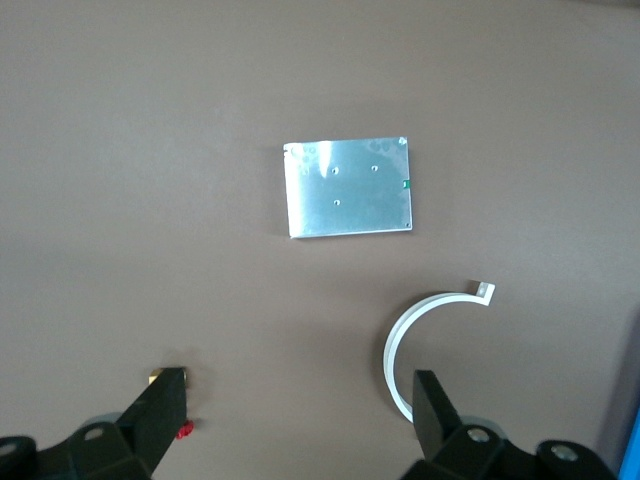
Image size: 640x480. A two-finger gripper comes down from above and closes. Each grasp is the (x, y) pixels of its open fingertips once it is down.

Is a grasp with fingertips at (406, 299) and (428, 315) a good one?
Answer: Yes

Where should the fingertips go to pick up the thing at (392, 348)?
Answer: [[393, 312], [414, 326]]

